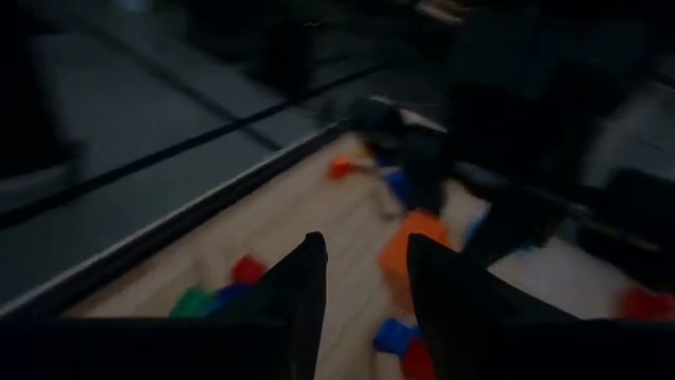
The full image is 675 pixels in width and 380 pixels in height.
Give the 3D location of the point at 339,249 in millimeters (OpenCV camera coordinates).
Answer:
(-1, 77, 468)

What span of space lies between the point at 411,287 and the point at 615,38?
116mm

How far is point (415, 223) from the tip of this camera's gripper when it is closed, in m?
0.08

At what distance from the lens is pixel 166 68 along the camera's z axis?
7.818 ft

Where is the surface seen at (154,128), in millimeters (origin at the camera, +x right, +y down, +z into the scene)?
(-1028, -360, 1882)

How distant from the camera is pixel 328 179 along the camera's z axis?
57.3 cm

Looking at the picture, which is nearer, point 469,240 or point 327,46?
point 469,240

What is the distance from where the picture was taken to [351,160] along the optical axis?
607 millimetres

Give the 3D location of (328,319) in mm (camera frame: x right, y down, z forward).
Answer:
(-13, 143, 388)

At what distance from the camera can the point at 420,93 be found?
3106 millimetres

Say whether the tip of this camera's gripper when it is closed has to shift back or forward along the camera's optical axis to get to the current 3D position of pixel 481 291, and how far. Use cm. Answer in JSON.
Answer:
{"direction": "back", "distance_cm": 4.1}

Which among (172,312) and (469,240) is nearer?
(469,240)

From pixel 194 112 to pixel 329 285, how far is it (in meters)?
1.98

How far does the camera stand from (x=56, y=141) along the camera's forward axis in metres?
1.40

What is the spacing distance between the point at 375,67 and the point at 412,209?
11.098ft

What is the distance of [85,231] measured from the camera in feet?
4.32

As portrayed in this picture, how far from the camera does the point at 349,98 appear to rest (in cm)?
272.4

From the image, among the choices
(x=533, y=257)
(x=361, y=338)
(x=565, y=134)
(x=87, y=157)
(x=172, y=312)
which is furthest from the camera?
(x=87, y=157)

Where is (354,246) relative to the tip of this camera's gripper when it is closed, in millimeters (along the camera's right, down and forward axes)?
(11, 55, 369)

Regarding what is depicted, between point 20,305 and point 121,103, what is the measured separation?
2.03 meters

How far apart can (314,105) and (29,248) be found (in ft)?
5.94

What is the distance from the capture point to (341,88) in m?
2.82

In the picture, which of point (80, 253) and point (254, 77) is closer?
point (80, 253)

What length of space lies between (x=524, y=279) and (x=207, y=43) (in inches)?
113.68

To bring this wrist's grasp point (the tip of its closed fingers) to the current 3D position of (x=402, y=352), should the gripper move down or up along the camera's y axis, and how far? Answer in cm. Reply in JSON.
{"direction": "down", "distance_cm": 14.9}

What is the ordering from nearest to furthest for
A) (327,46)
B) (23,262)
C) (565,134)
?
1. (565,134)
2. (23,262)
3. (327,46)

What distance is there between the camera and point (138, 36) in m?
2.64
